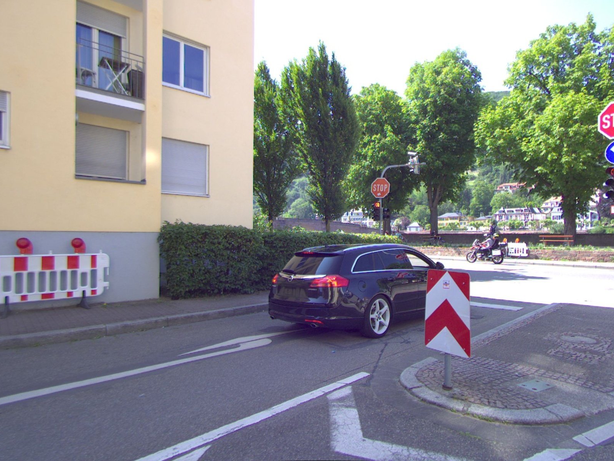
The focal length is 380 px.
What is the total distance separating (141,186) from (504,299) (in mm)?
9093

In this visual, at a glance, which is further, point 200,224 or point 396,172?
point 396,172

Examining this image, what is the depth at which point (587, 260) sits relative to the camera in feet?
66.6

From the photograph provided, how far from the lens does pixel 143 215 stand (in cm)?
878

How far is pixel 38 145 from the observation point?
24.9ft

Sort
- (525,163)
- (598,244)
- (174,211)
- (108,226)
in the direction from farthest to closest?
(525,163), (598,244), (174,211), (108,226)

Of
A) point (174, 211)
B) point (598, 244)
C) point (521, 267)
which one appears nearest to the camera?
point (174, 211)

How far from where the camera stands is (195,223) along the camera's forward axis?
30.9 ft

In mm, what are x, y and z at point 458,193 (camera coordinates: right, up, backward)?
(14634, 3390, -35894)

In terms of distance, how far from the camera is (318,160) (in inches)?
735

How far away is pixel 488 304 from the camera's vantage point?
8429 millimetres

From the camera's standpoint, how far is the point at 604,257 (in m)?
21.5

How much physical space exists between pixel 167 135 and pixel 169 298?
176 inches

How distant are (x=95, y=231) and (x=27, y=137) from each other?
2.05 metres

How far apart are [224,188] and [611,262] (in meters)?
20.1

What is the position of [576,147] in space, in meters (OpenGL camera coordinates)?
(16.60, 4.92, -22.51)

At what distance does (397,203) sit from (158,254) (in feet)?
104

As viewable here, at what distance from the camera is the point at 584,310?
7.17 metres

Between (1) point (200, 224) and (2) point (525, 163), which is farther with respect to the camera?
(2) point (525, 163)

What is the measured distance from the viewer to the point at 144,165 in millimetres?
8802

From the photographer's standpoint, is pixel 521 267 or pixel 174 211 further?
pixel 521 267

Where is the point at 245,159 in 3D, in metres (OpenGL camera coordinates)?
(-1.93, 2.13, -11.97)

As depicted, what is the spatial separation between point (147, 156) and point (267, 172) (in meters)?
13.3
